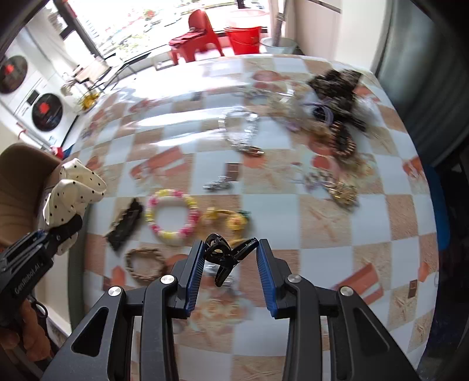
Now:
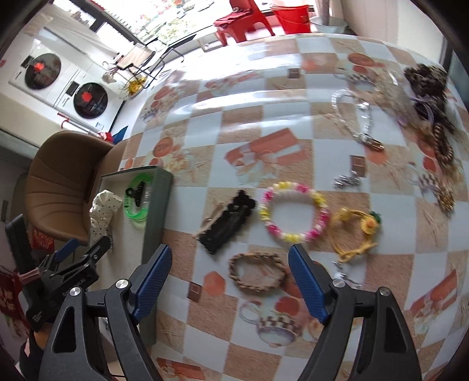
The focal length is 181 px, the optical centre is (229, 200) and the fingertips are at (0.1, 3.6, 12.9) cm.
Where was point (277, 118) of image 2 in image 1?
[172, 137]
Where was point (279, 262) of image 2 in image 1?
[158, 255]
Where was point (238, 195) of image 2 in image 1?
[133, 202]
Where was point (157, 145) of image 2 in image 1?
[87, 162]
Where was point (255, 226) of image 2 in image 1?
[144, 227]
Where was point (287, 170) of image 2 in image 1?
[170, 180]
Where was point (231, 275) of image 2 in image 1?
[126, 267]
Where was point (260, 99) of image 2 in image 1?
[164, 122]
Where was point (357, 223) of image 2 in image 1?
[225, 221]
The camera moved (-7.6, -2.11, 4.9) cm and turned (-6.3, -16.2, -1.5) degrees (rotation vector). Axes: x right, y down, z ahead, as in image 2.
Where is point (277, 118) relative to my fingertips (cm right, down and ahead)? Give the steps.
In image 1: (172, 137)
Lens distortion: too large to triangulate
Depth by eye: about 21.6 cm
Right of the camera: about 6.3 cm
Down from the camera: about -10.8 cm
From the fingertips = (right, down, depth) - fingertips = (6.3, -10.8, 21.6) - (0.1, 3.6, 12.9) = (6.2, -14.4, 8.7) cm
If I closed now, would that point be between the fingertips? no
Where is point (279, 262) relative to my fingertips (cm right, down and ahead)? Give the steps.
In image 1: (158, 255)
Lens distortion: too large to triangulate
Depth by eye: about 17.1 cm
Right of the camera: about 5.0 cm
Down from the camera: about 6.4 cm
From the fingertips = (right, down, depth) - fingertips = (5.0, 6.4, 17.1) - (0.1, 3.6, 12.9) = (4.9, 2.8, 4.2) cm
If I closed now, would that point be between the fingertips? no
